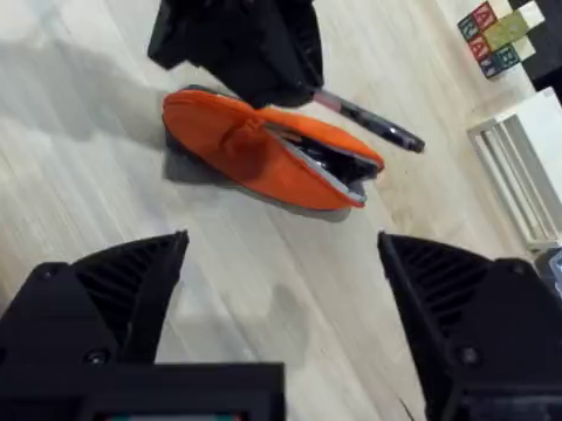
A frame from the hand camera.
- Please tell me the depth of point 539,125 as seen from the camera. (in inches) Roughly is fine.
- Looks like 22 inches.
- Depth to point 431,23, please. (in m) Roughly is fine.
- About 0.59 meters.
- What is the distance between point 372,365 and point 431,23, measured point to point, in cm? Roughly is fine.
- Close to 46 centimeters.
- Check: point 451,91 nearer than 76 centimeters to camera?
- yes
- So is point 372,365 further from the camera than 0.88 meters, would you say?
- no
